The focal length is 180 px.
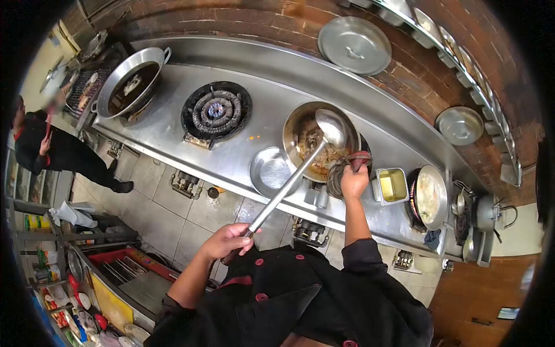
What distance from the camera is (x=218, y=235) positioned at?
0.382 meters

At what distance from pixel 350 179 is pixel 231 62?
82.1 centimetres

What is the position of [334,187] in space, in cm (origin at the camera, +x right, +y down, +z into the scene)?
(17.5, 1.4, 53.6)

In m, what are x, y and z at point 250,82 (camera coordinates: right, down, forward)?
(-0.134, -0.492, 0.773)

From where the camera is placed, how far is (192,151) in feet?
2.274

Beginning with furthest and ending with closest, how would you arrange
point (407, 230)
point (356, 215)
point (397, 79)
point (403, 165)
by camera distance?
point (403, 165), point (407, 230), point (397, 79), point (356, 215)

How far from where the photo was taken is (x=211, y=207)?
1.391m

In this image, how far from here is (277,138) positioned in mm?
728

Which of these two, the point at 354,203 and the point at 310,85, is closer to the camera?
the point at 354,203

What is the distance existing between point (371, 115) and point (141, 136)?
1153 millimetres

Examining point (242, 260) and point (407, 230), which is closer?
point (242, 260)

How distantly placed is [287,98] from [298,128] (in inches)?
10.30

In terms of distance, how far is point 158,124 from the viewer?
693 millimetres

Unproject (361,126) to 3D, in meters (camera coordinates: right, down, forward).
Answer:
(0.396, -0.266, 0.754)

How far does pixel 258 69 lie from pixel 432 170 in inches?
42.81

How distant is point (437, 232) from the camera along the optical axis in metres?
0.676

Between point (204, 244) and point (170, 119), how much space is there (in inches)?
25.76

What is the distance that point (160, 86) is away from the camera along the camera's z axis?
724 mm

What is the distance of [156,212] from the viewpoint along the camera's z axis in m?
1.340

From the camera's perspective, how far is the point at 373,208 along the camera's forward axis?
2.362 ft

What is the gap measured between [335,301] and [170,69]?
1.364m

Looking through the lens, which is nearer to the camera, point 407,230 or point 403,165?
point 407,230

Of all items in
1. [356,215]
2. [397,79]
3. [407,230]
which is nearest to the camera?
[356,215]
